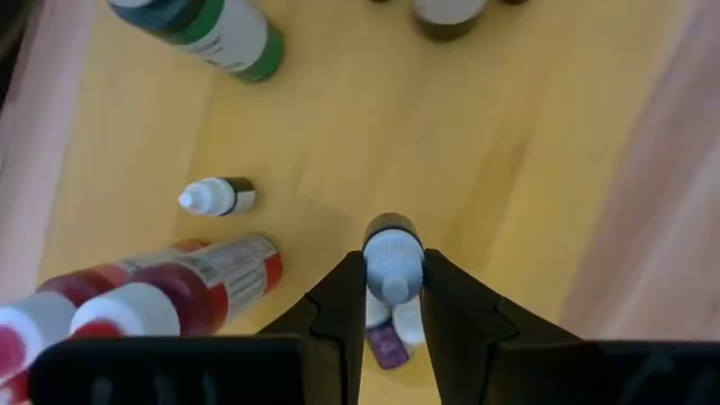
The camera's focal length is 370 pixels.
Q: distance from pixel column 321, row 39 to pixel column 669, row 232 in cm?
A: 18.7 cm
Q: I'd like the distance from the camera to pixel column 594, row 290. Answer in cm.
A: 17.1 cm
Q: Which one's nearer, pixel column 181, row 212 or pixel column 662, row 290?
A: pixel column 662, row 290
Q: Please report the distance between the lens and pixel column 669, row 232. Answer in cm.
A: 16.4 cm
